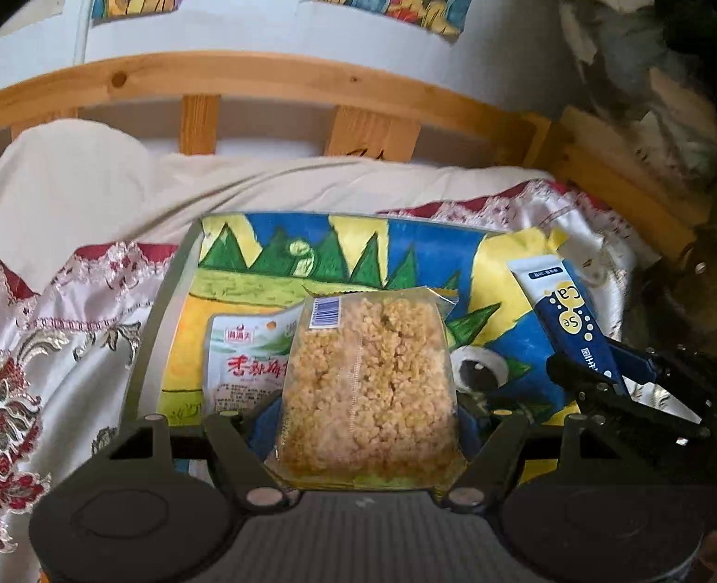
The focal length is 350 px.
Depth to the slatted pine headboard near (270, 84), please. Give it in centimeters. Format: JSON
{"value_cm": 33.9}
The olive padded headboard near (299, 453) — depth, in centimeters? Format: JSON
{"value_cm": null}
For this photo, is point (434, 88) or point (192, 508) closer to the camera? Format: JSON
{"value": "point (192, 508)"}
Point to the flat painted board. Format: JSON
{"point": [270, 250]}
Depth reading at point (313, 163), in centimeters? Format: JSON
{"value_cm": 35.8}
